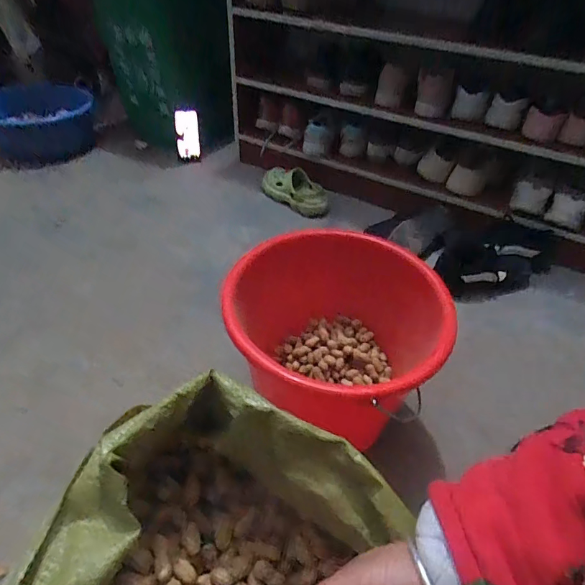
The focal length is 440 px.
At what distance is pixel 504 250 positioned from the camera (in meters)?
0.987

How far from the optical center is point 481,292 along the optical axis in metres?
0.962

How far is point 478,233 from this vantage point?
3.203 ft

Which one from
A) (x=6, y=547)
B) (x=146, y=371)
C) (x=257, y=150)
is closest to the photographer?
(x=6, y=547)

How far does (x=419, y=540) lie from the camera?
0.810ft

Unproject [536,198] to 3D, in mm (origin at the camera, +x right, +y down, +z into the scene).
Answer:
(531, -204, 950)

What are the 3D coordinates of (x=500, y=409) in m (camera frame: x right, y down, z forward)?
(0.391, 0.219, 0.820)

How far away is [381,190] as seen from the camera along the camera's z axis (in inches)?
45.50

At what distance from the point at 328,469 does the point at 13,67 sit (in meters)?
1.311

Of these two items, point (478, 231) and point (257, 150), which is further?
point (257, 150)

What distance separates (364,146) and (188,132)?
1.504 ft

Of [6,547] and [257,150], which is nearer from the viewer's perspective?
[6,547]

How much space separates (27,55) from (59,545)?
122.5 centimetres

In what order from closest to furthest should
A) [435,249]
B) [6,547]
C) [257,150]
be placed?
[6,547] → [435,249] → [257,150]

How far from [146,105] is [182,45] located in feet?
0.648

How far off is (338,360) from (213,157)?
731mm

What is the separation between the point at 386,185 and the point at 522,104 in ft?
1.191

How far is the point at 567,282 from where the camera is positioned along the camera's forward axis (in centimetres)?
97.6

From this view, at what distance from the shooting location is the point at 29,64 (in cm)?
111.5

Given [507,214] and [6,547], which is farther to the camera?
[507,214]

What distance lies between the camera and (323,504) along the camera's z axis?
1.038 ft

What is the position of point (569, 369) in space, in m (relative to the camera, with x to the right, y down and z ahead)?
(0.577, 0.159, 0.908)

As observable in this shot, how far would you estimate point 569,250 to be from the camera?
3.211 ft
